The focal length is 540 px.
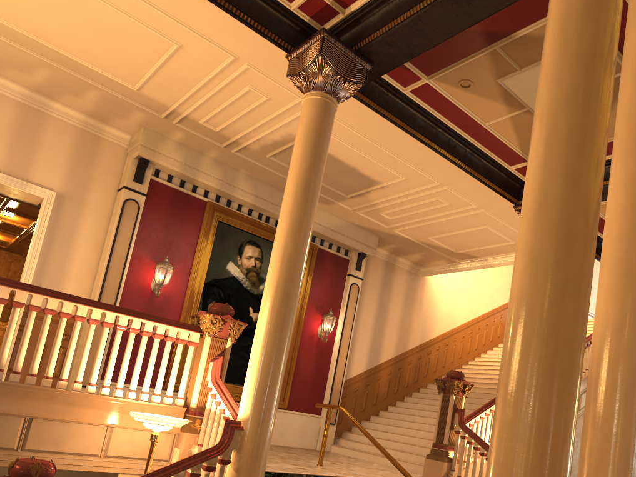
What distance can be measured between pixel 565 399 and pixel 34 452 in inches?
187

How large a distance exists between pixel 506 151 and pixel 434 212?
2848 mm

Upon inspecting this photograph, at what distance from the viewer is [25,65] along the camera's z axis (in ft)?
27.6

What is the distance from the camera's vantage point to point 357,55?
5.92 meters

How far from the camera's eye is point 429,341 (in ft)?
44.7

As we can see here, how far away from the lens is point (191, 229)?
10.0m

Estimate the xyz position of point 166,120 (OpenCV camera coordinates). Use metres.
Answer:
(-2.35, -1.78, 9.09)

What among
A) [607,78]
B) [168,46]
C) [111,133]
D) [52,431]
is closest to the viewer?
[607,78]

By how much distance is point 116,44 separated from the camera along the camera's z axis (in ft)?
24.6

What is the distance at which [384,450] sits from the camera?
21.3 feet

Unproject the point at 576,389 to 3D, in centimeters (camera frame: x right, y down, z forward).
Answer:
(110, 63, 215)

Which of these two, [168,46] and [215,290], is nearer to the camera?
[168,46]

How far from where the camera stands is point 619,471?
2470 millimetres

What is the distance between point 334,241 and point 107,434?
23.4 ft

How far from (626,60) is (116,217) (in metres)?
7.80

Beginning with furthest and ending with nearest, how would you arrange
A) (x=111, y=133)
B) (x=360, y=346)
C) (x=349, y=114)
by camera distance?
(x=360, y=346), (x=111, y=133), (x=349, y=114)

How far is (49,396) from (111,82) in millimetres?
4907

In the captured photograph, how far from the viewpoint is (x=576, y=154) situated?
2.44m

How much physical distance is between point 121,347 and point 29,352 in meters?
1.28

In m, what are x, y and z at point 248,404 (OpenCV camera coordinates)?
(-0.62, 1.50, 4.84)

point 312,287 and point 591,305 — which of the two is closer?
point 312,287

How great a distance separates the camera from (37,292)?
17.0 feet
